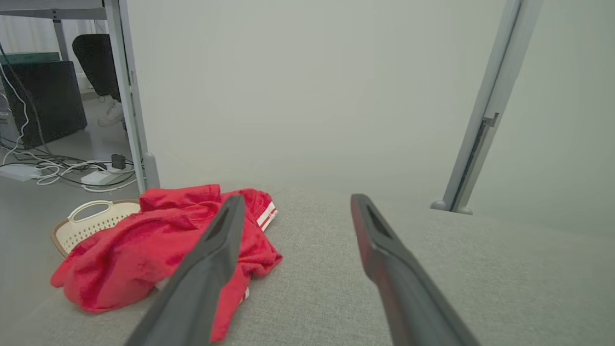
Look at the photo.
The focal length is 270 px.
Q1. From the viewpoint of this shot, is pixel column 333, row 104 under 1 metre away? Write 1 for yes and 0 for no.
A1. 1

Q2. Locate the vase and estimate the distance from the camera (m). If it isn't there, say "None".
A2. None

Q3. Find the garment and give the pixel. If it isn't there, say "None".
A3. column 161, row 247

